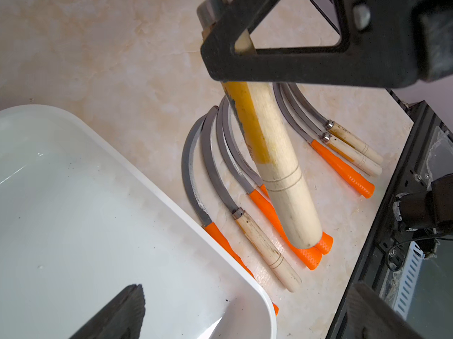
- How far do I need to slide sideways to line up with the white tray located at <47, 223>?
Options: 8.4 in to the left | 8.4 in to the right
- 8.4 in to the left
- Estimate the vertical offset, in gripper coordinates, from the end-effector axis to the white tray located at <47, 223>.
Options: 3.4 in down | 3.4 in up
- 3.4 in down
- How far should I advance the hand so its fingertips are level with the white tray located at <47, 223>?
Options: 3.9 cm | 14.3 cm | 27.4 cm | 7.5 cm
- 14.3 cm
